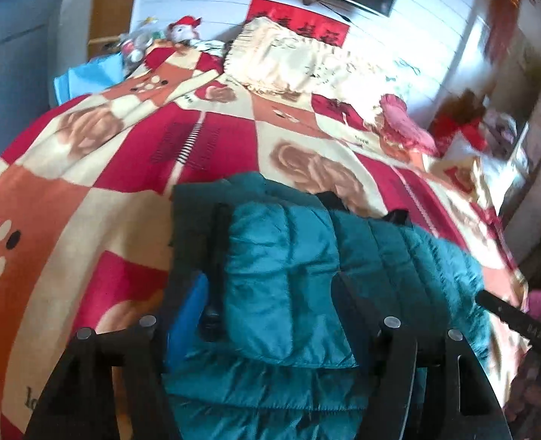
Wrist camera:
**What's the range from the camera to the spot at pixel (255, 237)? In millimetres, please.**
~167 millimetres.

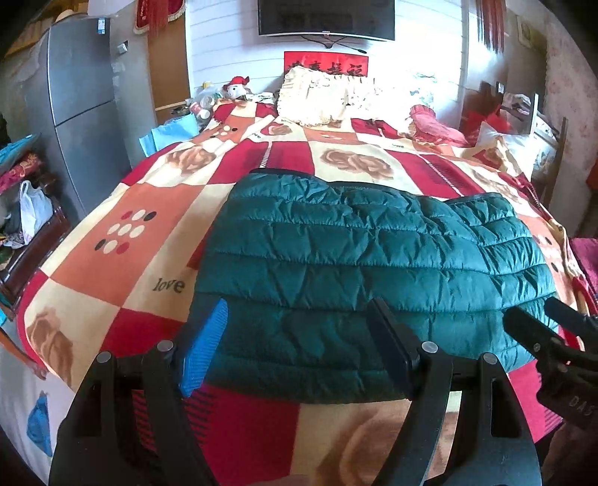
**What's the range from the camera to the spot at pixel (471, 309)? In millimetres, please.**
~150 millimetres.

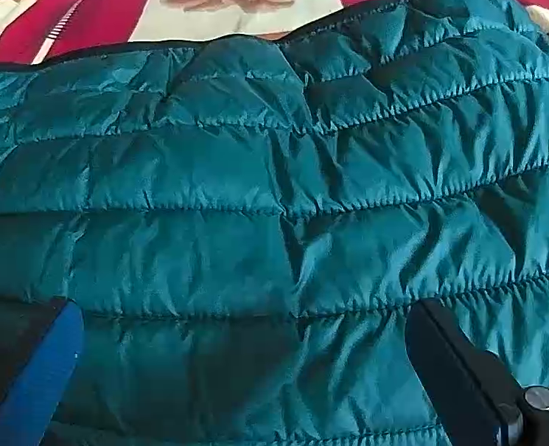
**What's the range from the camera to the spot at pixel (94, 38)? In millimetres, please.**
~500 millimetres.

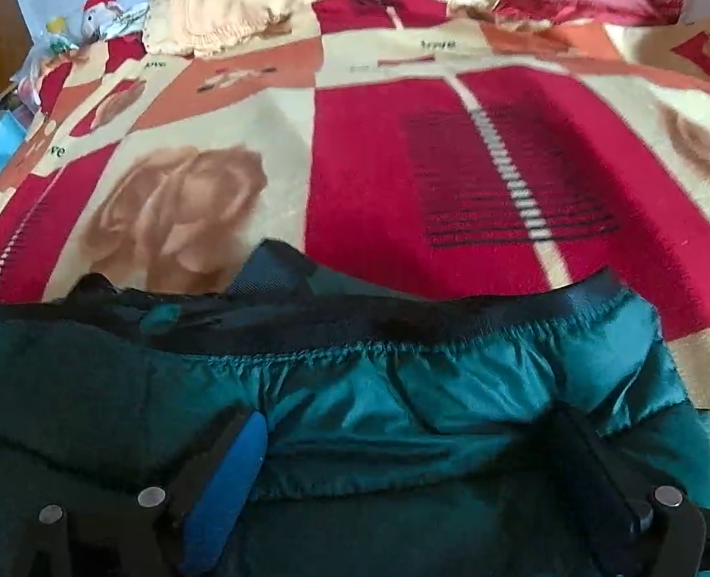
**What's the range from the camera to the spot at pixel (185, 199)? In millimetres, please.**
~293 millimetres.

